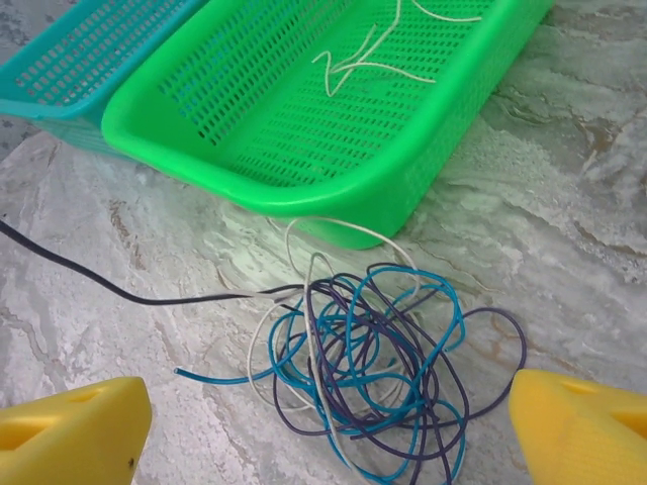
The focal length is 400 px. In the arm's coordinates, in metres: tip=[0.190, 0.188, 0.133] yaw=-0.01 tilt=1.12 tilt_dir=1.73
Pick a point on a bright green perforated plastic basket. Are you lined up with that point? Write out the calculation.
Bright green perforated plastic basket: at (334, 186)
Going straight down, the gripper lands at: (414, 460)
Offset right in the image ≈ -0.004 m
Offset up in the image ≈ 0.093 m
Image right, in the arm's axes = (cos(yaw), sin(yaw)) = (cos(-0.01), sin(-0.01)) = (1.000, -0.010)
Image up, in the arm's axes = (-sin(yaw), cos(yaw)) = (0.010, 1.000)
Move = offset right * image right + offset up * image up = -0.004 * (1.000, -0.010) + 0.093 * (0.010, 1.000) = (-0.003, 0.093) m
New position = tip + move = (0.190, 0.188) + (-0.003, 0.093) = (0.187, 0.281) m
Distance to move = sqrt((-0.003)^2 + 0.093^2) = 0.093 m
Lined up (within 0.02 m)? 0.093 >= 0.02, so no
